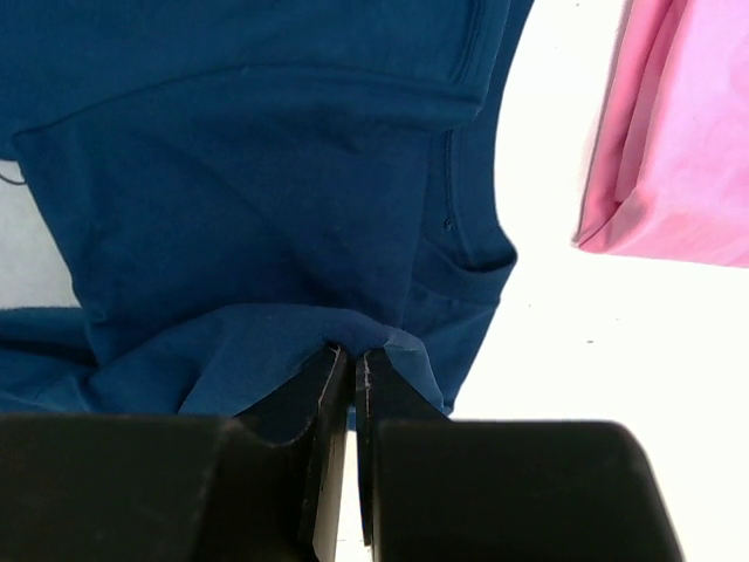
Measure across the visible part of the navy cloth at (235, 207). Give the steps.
Actual span ≈ 22.2 cm
Edge pixels: (39, 207), (494, 207)
Apparent span = 494 - 39 = 455 px
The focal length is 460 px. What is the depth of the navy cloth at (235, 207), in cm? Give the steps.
Distance from the camera = focal length · actual span / apparent span = 460 · 22.2 / 455 = 22.4 cm
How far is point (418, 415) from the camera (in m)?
0.081
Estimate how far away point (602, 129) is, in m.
0.246
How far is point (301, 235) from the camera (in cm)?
23.6
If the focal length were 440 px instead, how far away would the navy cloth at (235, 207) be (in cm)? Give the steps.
Distance from the camera = focal length · actual span / apparent span = 440 · 22.2 / 455 = 21.5 cm
